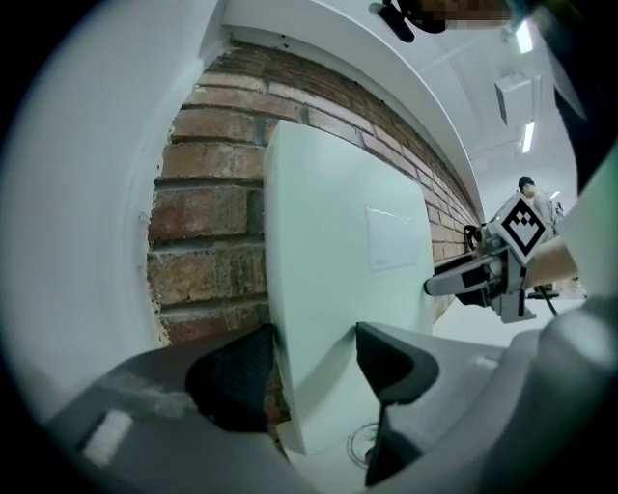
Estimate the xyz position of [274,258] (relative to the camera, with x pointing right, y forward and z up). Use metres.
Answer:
(-0.022, 0.084, -0.004)

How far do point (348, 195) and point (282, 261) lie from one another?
6.8cm

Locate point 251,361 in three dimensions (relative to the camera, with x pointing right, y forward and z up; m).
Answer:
(-0.030, 0.059, -0.055)

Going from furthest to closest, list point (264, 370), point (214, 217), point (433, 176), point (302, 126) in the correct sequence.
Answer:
point (433, 176) → point (214, 217) → point (302, 126) → point (264, 370)

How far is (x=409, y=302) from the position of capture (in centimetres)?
12.3

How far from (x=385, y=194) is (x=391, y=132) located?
36.1cm

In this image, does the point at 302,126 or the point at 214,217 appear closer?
the point at 302,126

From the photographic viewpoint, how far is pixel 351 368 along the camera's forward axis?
0.090 meters

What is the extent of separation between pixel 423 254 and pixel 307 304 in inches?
5.59

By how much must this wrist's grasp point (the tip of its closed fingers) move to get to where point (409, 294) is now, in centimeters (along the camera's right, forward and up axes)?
(8.8, 1.3, 1.0)

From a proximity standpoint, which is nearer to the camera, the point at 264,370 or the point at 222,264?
the point at 264,370

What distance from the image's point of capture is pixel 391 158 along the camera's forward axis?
27.7cm

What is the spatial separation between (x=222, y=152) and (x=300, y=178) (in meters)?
0.113

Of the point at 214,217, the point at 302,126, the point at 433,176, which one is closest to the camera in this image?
the point at 302,126

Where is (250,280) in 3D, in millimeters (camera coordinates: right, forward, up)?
(-58, 131, -28)

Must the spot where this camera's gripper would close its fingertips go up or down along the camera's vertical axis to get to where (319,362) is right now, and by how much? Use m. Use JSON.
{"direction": "down", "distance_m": 0.018}

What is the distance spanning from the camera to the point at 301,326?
0.078 meters

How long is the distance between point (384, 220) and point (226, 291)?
6.06 inches

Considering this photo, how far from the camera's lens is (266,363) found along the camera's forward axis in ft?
0.237

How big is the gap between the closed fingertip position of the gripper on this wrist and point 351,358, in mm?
38

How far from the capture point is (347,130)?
0.712 ft

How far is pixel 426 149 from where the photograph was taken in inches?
17.36

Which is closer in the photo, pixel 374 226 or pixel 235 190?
pixel 374 226

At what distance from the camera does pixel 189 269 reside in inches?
4.20

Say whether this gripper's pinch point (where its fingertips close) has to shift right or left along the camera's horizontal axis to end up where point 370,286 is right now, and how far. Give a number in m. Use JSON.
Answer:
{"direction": "right", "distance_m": 0.036}

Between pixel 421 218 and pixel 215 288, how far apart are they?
0.750ft

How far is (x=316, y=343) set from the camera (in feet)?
0.265
